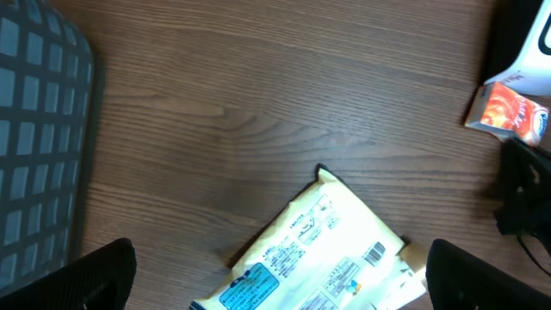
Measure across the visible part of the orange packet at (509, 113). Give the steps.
True size ≈ 5.4 cm
Opposite edges: (500, 139), (517, 94)
Size in the image = √((517 - 500)² + (139 - 94)²) = 48 px
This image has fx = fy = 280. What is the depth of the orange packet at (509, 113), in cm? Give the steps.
Distance = focal length × true size / size in the image = 280 × 5.4 / 48 = 31.5 cm
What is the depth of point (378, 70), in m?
0.338
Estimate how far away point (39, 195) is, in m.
0.244
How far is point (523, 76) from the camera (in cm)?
29.3
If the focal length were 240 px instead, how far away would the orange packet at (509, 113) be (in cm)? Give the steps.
Distance = focal length × true size / size in the image = 240 × 5.4 / 48 = 27.0 cm
